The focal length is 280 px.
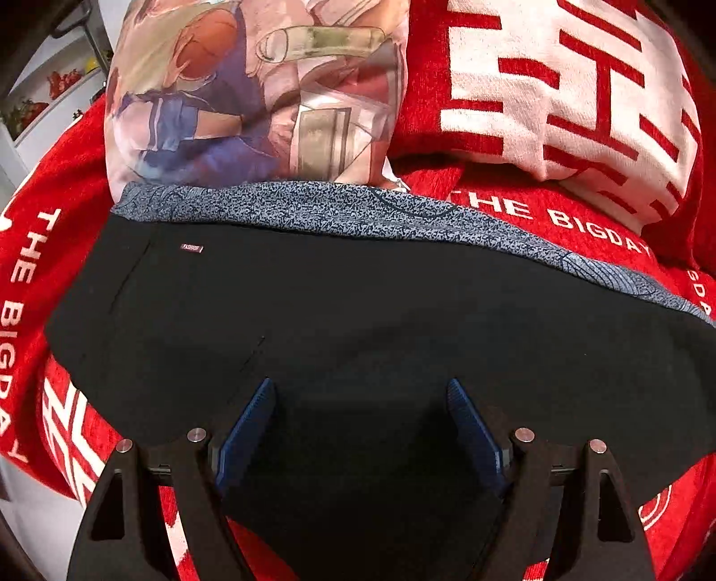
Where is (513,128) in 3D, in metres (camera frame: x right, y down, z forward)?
(0.135, -0.156, 0.178)

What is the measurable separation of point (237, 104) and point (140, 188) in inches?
5.42

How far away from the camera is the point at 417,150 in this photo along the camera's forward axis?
0.719 feet

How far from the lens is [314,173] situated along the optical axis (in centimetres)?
18.0

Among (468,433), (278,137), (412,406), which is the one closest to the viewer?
(468,433)

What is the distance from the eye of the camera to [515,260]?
0.478 ft

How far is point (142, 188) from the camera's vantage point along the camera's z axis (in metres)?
0.19

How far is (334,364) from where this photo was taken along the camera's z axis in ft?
0.41

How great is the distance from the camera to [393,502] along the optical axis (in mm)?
92

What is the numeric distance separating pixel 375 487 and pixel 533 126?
295mm

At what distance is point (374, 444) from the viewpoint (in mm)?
106

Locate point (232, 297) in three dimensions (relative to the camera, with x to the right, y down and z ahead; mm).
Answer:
(-72, -5, 146)

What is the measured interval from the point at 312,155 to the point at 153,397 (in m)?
0.19

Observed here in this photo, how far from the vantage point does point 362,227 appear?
0.16 meters

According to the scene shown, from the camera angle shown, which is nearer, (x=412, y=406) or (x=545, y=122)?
(x=412, y=406)

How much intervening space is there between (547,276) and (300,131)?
18.8 cm

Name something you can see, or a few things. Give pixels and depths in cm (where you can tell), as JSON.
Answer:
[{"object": "black pants", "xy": [358, 322], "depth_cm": 13.4}, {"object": "white character", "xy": [568, 89]}, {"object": "small label", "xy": [192, 248], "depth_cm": 16.5}]

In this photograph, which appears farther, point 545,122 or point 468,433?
point 545,122
